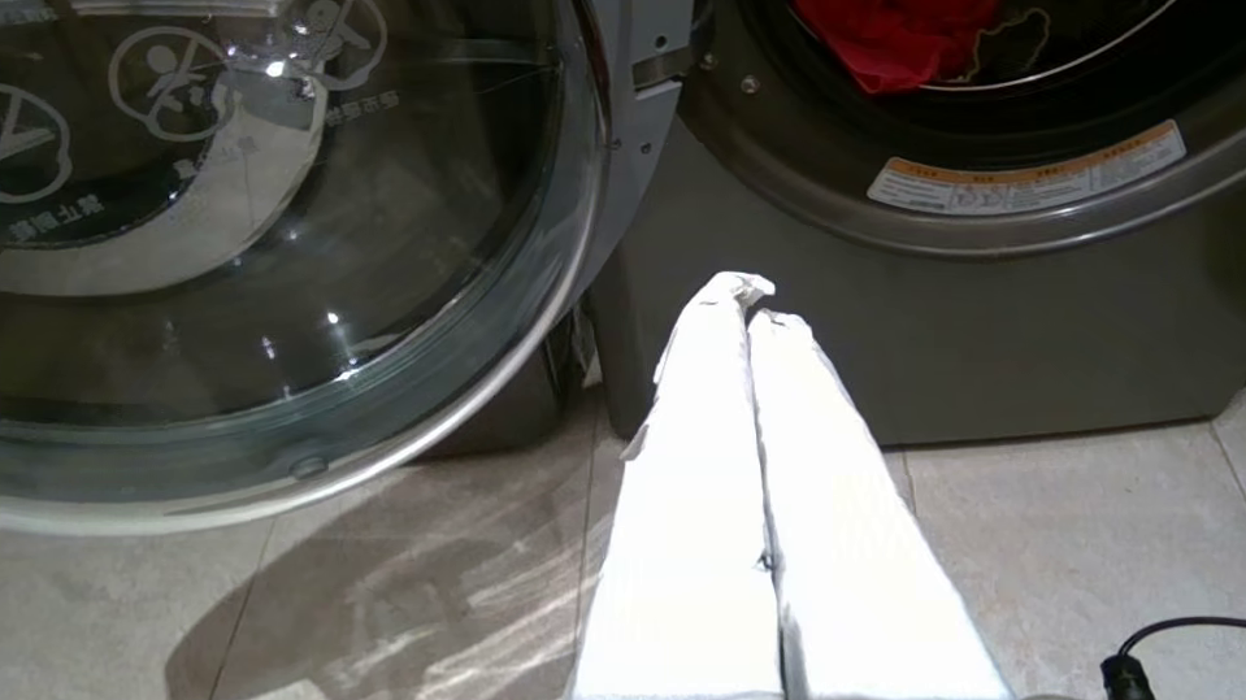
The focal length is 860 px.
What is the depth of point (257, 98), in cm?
40.3
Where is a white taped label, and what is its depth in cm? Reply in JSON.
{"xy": [917, 187], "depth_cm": 65.8}
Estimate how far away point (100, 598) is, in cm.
83.7
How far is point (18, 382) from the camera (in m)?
0.421
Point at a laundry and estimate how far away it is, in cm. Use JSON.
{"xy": [901, 27], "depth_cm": 71.9}
